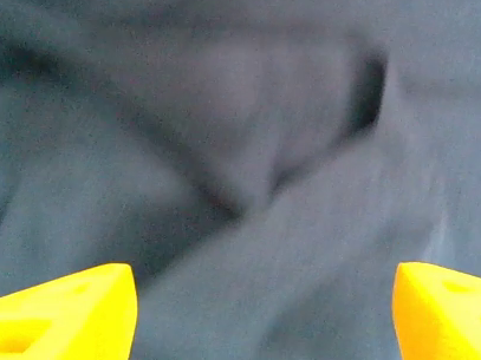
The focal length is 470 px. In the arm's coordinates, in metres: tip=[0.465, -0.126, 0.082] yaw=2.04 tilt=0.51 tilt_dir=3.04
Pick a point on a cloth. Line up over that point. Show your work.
Cloth: at (260, 67)
Spot straight below the gripper: (210, 217)
Gap right in the picture ≈ 0.016 m
Gap up in the picture ≈ 0.048 m
Picture right, in the arm's axes = (cos(yaw), sin(yaw)) = (cos(2.04), sin(2.04)) = (-0.452, 0.892)
Picture up, in the arm's axes = (-sin(yaw), cos(yaw)) = (-0.892, -0.452)
Move = gap right × picture right + gap up × picture up = 0.016 × (-0.452, 0.892) + 0.048 × (-0.892, -0.452) = (-0.050, -0.007) m
Target = tip + move = (0.465, -0.126) + (-0.050, -0.007) = (0.415, -0.133) m
Length of the move = √((-0.050)² + (-0.007)²) = 0.050 m
Lined up before the move (within 0.02 m)? 0.050 ≥ 0.02, so no
